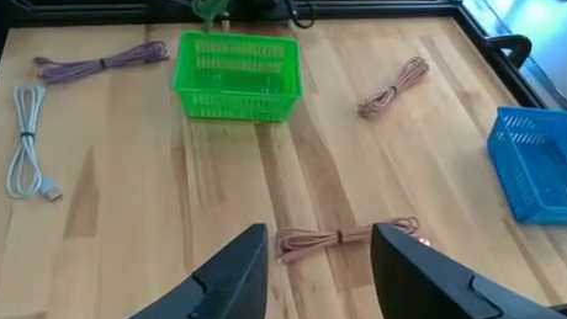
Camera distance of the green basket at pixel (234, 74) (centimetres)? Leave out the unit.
56.7
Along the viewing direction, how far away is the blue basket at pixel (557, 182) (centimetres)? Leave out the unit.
50.8
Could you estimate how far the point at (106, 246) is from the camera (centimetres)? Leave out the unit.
39.4
